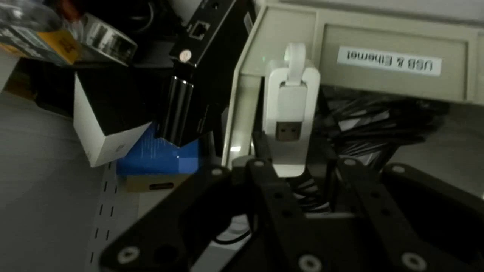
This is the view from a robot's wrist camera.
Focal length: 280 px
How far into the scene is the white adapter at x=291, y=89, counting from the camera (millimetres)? 145 mm
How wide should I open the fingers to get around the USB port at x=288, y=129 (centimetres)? 1.4 cm
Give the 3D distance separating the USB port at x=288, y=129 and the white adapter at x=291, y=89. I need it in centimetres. 2.3 cm
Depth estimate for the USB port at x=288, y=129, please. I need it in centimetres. 15.6 cm
